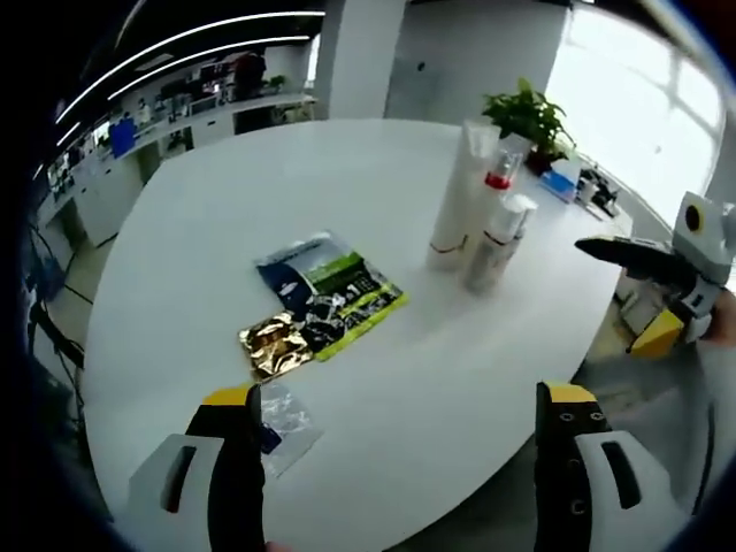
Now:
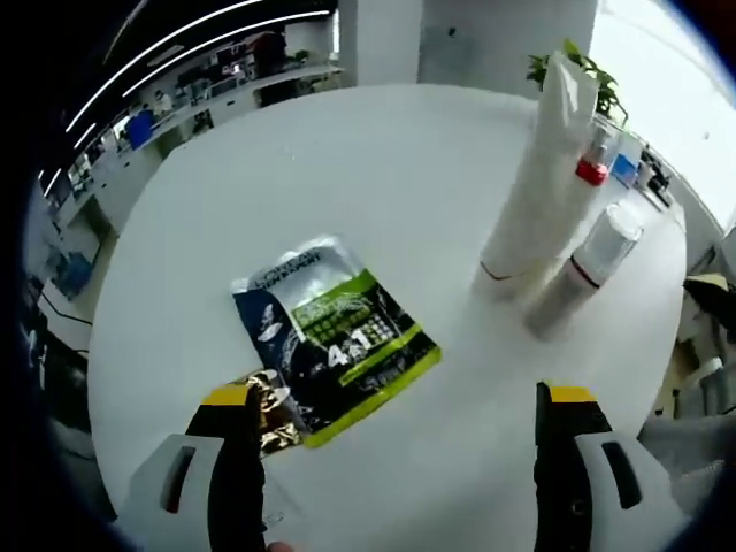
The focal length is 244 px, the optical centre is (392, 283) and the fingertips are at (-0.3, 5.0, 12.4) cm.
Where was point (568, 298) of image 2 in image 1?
[487, 257]
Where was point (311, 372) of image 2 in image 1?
[320, 310]
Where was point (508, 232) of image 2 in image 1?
[443, 220]
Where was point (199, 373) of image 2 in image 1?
[224, 320]
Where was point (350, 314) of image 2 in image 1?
[344, 276]
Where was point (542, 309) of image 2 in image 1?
[472, 269]
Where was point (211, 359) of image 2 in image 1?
[236, 309]
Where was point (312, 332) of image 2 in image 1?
[320, 286]
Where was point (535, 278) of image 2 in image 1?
[468, 252]
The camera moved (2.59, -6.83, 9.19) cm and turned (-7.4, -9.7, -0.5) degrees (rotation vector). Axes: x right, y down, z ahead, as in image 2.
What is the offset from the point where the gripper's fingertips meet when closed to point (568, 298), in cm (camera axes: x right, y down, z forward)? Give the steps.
Same point in image 1: (487, 257)
Lens distortion: too large to triangulate
Depth ≈ 13.0 cm
Right of the camera ≈ 11.6 cm
Down from the camera ≈ 1.0 cm
Offset = (right, down, depth) - fingertips = (11.6, 1.0, 13.0) - (-0.3, 5.0, 12.4) = (11.9, -4.0, 0.6) cm
Is that point where the fingertips would close? no
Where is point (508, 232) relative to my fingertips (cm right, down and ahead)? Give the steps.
Same point in image 1: (443, 220)
Lens distortion: small
Without the rotation = (443, 220) rotated by (7.4, 9.7, 0.5) degrees = (492, 181)
Parallax in y = 181 - 232 = -51 px
Pixels from centre = 181 - 283 = -102 px
Depth = (focal length * move down - pixels from centre * move ahead) / parallax = (244 * (-6.83) - (-102) * 9.19) / (-51) = (-1666.52 - (-937.38)) / (-51) = -729.14 / (-51) = 14.3 cm
Right of the camera ≈ 7.5 cm
Down from the camera ≈ -3.3 cm
Offset = (right, down, depth) - fingertips = (7.5, -3.3, 14.3) - (-0.3, 5.0, 12.4) = (7.8, -8.3, 1.9) cm
Is that point where the fingertips would close? no
